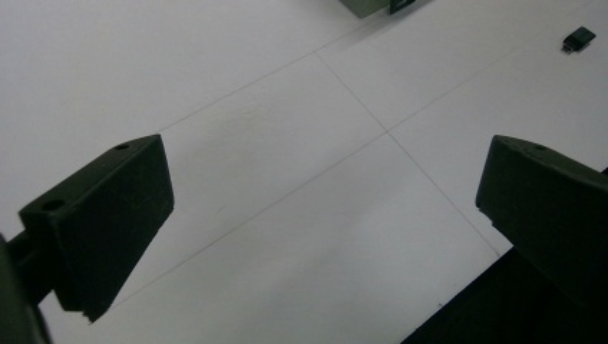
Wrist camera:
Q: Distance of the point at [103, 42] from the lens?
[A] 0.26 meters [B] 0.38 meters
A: A
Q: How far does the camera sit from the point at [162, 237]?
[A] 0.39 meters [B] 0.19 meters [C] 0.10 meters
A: B
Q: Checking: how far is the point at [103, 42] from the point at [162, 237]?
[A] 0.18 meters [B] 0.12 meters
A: A
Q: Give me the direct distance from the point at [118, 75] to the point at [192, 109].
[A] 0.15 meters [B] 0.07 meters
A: B
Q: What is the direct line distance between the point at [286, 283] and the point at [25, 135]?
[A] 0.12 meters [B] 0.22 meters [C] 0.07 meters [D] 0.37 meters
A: B
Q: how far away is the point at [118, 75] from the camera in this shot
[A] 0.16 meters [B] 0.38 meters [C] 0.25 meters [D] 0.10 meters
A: C
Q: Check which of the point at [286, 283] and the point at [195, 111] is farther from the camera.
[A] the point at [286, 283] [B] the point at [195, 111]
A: B
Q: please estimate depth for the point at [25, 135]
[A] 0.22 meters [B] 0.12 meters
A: A
